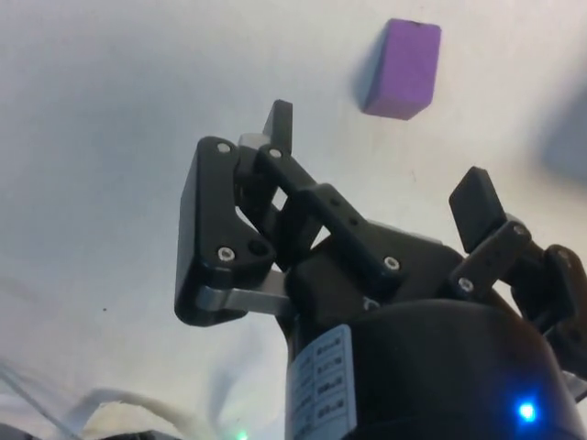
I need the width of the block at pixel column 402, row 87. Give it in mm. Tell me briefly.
roughly 31 millimeters
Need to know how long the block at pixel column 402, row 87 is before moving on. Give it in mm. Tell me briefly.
It measures roughly 54 millimeters.
